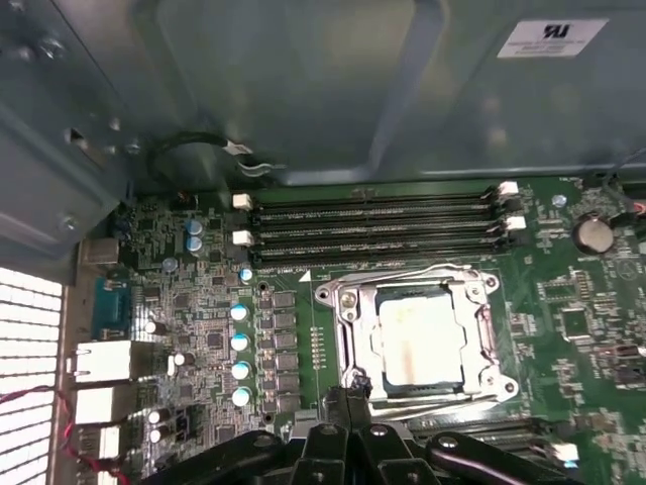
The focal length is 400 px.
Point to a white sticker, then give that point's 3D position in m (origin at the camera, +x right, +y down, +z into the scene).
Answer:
[545, 37], at (0.076, -0.071, 0.134)

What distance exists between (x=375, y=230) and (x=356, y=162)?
0.132ft

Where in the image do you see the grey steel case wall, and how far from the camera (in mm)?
(304, 91), 157 mm

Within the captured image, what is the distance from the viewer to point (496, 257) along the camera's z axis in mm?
230

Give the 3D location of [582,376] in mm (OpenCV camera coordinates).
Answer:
(142, 70, 216)

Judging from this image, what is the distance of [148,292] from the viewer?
8.39 inches

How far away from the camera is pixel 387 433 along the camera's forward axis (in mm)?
109

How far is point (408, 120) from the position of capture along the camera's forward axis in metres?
0.18

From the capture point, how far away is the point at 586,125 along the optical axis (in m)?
0.19

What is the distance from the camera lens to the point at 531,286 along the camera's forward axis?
227 mm

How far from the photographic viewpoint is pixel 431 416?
20.3 centimetres

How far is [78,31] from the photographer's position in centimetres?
12.1

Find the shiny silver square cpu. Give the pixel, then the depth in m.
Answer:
(419,338), 0.208 m

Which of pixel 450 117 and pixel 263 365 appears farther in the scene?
pixel 263 365

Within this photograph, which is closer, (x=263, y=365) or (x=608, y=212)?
(x=263, y=365)

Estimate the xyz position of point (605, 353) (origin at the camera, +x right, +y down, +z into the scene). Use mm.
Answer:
(157, 58, 219)

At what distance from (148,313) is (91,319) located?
2.7 cm

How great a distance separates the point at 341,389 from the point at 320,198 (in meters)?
0.12

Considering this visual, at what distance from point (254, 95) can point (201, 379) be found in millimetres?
140

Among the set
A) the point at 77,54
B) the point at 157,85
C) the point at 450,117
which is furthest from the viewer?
the point at 450,117
